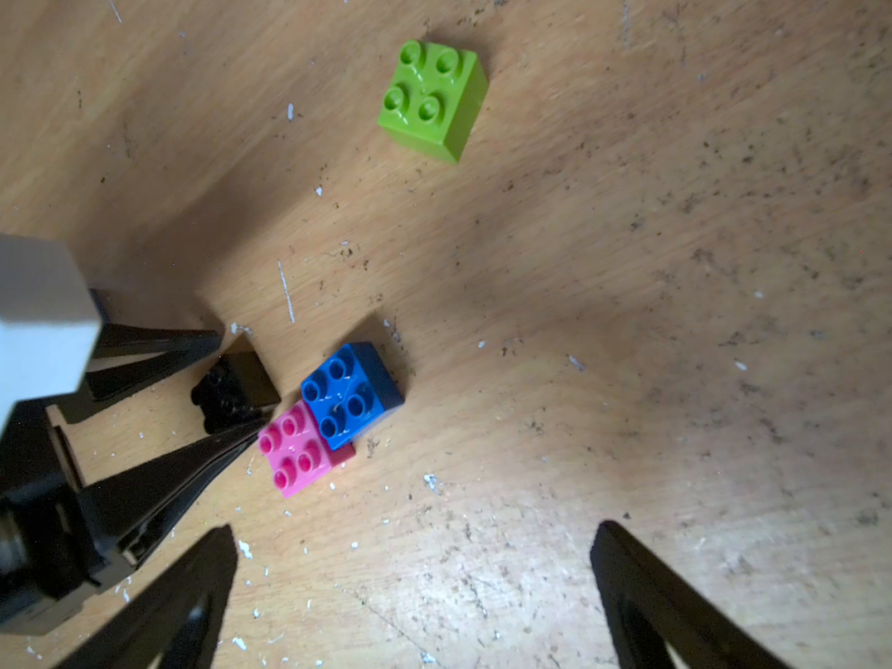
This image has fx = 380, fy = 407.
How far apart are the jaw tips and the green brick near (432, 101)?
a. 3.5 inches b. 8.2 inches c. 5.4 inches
c
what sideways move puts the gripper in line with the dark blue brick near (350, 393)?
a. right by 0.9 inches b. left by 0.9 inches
b
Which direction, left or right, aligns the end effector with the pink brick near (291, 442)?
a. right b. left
b
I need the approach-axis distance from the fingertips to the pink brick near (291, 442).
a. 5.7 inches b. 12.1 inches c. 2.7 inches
c
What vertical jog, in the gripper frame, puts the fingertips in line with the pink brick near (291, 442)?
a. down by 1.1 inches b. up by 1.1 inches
a
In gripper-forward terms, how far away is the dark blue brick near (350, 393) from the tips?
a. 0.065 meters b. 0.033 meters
a
